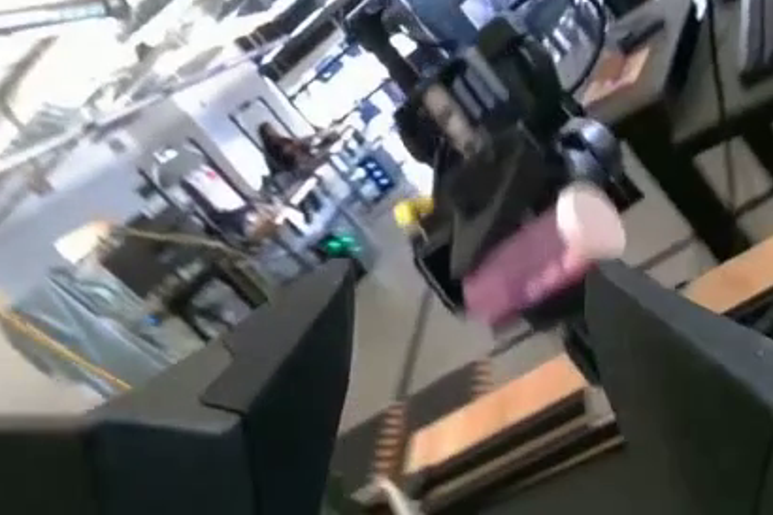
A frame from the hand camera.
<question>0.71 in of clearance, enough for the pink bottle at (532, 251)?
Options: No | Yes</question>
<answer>No</answer>
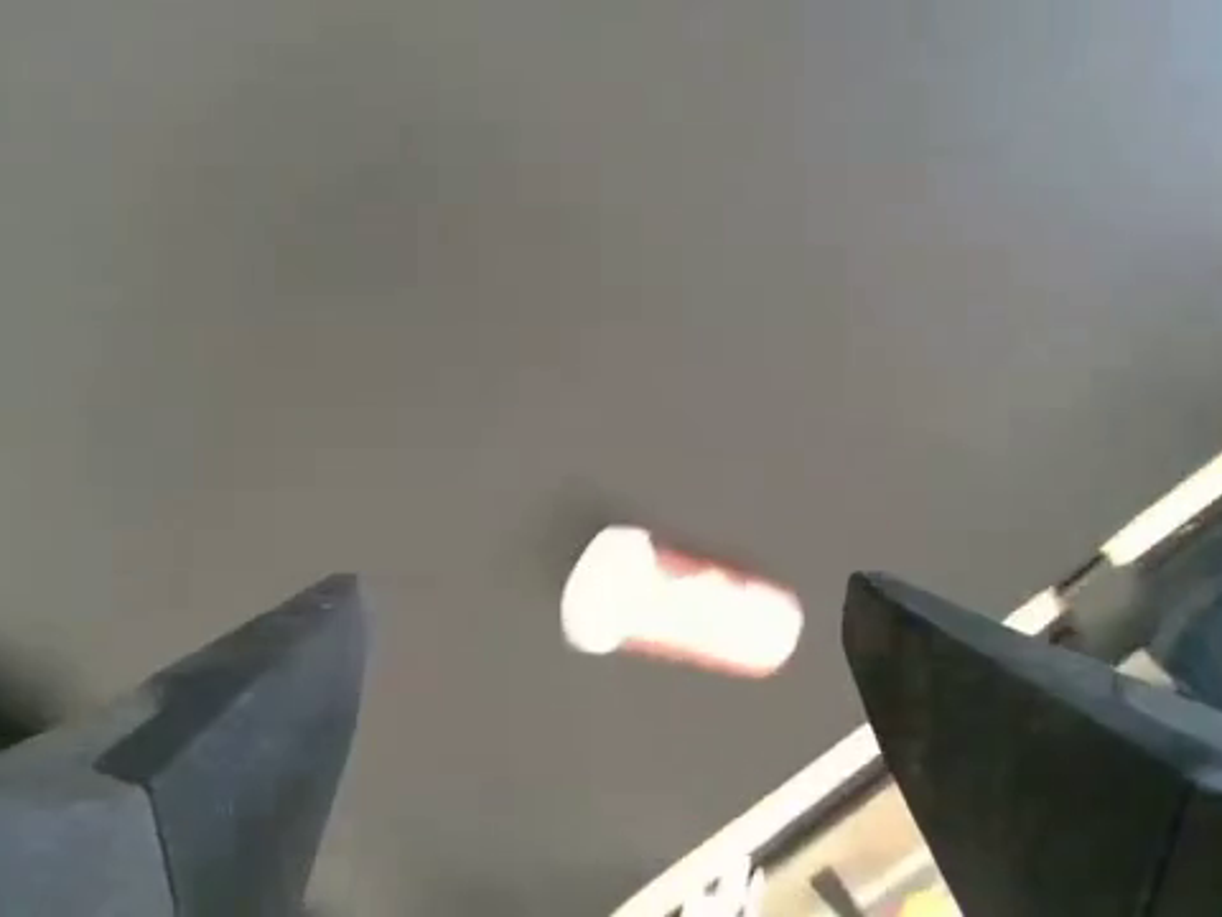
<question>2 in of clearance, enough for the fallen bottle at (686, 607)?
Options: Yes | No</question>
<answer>Yes</answer>
